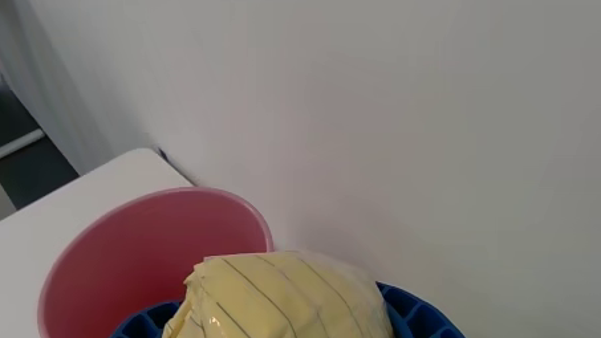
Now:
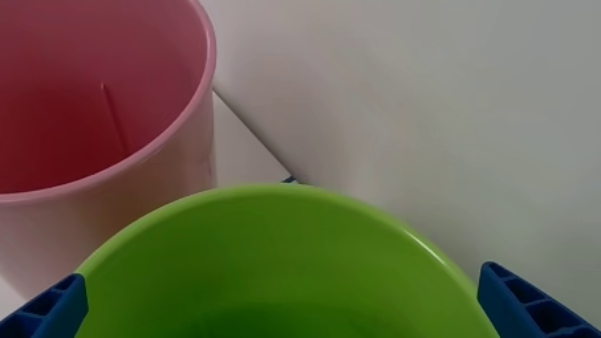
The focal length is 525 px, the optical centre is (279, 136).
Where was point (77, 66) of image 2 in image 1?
[177, 267]
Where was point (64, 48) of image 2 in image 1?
[166, 255]
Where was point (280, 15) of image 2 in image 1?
[324, 200]
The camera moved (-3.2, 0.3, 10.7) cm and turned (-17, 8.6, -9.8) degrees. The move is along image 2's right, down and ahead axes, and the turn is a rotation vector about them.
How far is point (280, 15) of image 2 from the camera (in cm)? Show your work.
Match in image 1: (324, 200)
Lens distortion: small
Without the rotation = (324, 200) rotated by (17, -8.6, 9.8) degrees = (247, 43)
Parallax in x = 247 - 280 = -33 px
Pixels from centre = 247 - 279 = -32 px
Depth = (focal length * move right - pixels from centre * move ahead) / parallax = (525 * (-3.2) - (-32) * 10.7) / (-33) = (-1680 - (-342.4)) / (-33) = -1337.6 / (-33) = 40.5 cm
